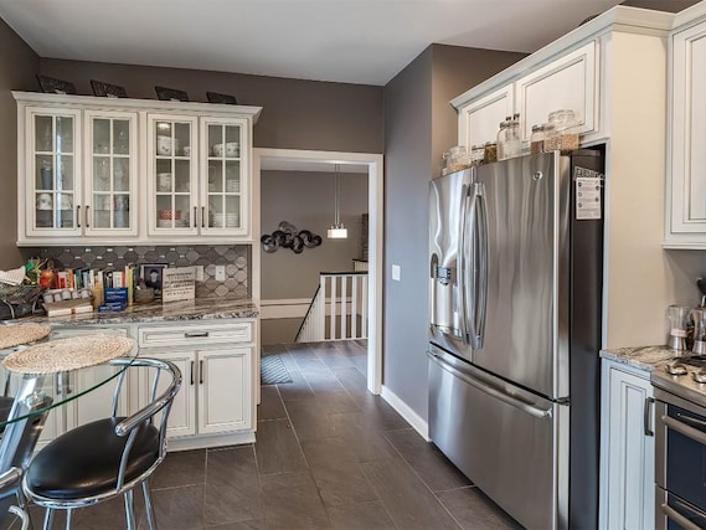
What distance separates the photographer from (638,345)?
2.13 metres

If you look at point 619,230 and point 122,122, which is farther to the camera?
point 122,122

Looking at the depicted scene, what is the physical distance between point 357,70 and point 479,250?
2015 millimetres

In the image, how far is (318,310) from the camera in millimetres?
6500

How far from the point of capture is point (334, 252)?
354 inches

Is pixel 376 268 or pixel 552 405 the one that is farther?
pixel 376 268

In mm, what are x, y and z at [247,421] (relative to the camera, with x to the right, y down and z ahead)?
(-717, 1061, 3177)

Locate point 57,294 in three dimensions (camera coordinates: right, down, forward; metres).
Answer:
(-1.95, 0.20, 3.07)

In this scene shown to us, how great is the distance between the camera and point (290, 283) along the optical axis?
8.75m

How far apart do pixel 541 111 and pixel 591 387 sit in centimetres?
140

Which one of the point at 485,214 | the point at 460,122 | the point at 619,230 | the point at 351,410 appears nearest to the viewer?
the point at 619,230

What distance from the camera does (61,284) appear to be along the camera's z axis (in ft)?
10.6

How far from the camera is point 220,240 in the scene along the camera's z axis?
3462mm

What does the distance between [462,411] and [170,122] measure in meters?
2.76

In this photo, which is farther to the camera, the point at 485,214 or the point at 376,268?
the point at 376,268

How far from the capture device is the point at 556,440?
2.08 meters

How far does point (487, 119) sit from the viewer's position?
9.60 ft

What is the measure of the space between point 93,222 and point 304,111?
1.88 m

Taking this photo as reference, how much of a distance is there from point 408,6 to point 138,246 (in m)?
2.56

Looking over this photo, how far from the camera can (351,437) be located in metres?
3.35

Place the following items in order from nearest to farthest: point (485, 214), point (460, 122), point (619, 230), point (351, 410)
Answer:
point (619, 230), point (485, 214), point (460, 122), point (351, 410)

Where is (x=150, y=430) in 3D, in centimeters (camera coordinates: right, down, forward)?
(-80, 65, 184)

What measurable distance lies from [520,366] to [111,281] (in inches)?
111
